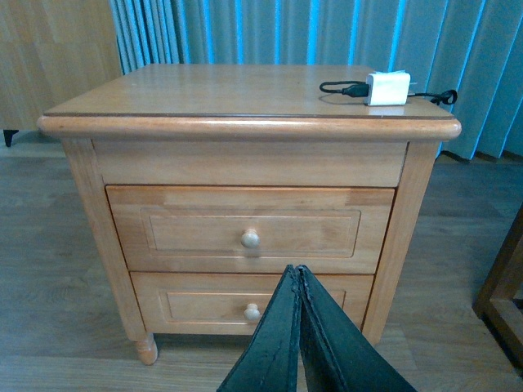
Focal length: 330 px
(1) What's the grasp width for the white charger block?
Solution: Looks like 5.0 cm.
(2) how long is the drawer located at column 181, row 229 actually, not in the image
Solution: Roughly 37.5 cm.
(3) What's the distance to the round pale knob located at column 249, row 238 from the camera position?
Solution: Estimated at 44.2 cm.
